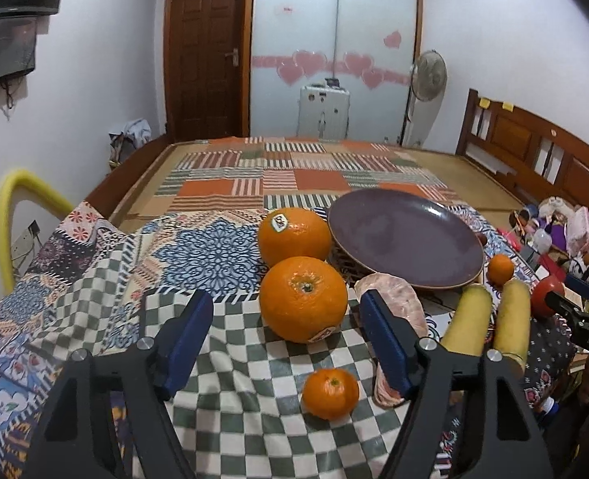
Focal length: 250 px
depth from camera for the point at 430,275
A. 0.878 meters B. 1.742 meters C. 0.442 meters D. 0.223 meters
D. 0.223 meters
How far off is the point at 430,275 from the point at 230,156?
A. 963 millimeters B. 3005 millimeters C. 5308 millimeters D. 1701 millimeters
A. 963 millimeters
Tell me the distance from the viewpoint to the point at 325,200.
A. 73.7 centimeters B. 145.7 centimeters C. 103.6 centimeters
A. 73.7 centimeters
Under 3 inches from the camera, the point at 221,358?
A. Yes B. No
B. No
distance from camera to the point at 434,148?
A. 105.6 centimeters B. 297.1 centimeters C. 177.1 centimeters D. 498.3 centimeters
C. 177.1 centimeters
